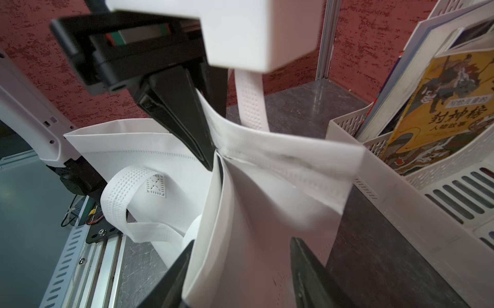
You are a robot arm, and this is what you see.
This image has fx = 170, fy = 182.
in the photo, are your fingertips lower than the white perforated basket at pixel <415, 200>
Yes
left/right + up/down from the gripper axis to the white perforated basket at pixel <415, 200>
Right 246 millimeters, down 84 millimeters
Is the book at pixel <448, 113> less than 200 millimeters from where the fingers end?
No
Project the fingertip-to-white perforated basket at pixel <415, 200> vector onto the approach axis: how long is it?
132 millimeters
